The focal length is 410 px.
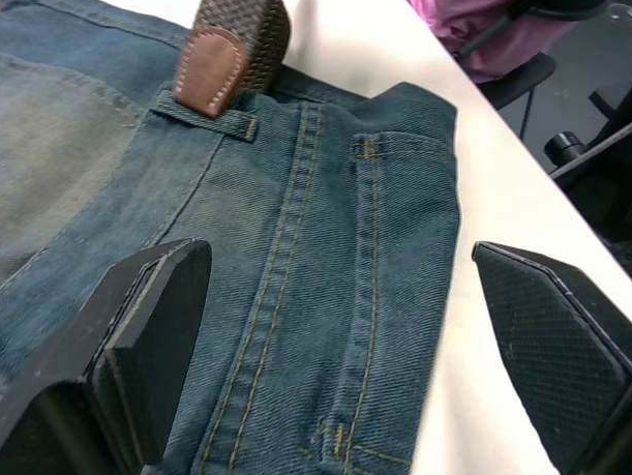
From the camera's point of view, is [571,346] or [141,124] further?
[141,124]

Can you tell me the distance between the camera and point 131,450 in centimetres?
6.5

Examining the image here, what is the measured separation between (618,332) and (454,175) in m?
0.155

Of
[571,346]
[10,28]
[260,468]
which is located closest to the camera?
[571,346]

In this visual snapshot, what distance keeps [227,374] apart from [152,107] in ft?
0.476

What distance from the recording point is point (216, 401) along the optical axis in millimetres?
142

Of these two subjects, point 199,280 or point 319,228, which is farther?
point 319,228

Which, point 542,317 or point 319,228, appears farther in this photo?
point 319,228

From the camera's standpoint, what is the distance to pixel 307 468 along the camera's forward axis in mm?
132

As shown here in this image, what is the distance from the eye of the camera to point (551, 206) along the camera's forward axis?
22.4cm

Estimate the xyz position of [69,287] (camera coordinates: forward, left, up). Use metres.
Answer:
(0.155, 0.094, -0.019)

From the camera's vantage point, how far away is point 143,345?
0.205 ft

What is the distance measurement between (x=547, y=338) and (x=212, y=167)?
0.532 feet

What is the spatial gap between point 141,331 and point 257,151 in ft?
0.501

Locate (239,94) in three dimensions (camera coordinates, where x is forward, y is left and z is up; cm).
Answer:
(21.2, 4.0, 7.4)

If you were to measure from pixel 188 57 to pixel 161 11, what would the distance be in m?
0.086

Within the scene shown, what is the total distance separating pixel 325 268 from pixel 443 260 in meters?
0.052

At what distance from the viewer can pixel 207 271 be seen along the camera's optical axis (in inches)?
3.94

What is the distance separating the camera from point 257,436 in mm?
136

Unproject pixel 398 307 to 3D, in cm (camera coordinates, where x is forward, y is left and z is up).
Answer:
(16.5, -3.4, -2.9)

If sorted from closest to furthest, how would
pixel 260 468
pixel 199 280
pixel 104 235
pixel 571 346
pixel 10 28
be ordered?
pixel 571 346, pixel 199 280, pixel 260 468, pixel 104 235, pixel 10 28

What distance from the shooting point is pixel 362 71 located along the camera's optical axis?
10.80 inches

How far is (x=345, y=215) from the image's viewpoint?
0.190 metres
